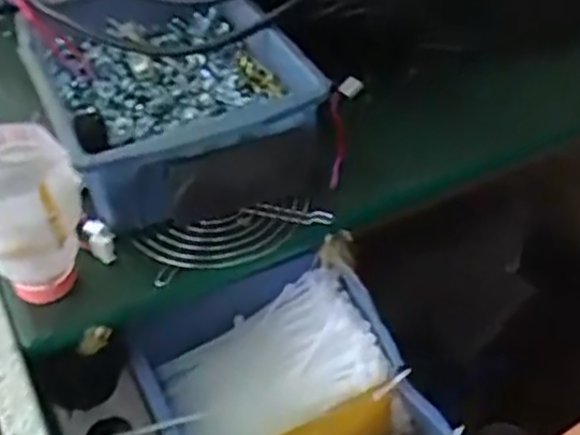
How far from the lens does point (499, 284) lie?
878 mm

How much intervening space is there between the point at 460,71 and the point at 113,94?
0.333m

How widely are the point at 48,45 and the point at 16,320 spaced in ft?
0.818

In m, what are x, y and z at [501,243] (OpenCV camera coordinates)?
(0.243, 0.030, 0.859)

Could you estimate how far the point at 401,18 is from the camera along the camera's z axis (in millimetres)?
653

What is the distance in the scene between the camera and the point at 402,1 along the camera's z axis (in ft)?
2.097

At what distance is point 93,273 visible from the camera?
0.500m

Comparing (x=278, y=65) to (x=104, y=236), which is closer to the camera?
(x=104, y=236)

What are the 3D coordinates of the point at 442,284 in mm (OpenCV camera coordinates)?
(185, 81, 905)

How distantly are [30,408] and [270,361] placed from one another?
0.551 ft

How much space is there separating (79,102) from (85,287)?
0.498 ft

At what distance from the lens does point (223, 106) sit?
558mm

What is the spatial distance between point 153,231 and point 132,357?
0.088m

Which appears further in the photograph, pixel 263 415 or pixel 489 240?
pixel 489 240

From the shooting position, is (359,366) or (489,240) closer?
(359,366)

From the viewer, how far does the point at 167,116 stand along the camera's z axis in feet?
1.801

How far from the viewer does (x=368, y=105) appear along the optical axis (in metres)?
0.641

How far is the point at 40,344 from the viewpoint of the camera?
46.3 cm

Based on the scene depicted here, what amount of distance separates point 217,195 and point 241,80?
93mm

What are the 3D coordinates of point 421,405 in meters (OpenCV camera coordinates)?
(0.083, 0.118, 0.468)

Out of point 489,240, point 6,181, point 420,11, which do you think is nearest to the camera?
point 6,181

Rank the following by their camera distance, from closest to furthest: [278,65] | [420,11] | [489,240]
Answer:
[278,65] → [420,11] → [489,240]

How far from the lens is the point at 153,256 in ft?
1.676
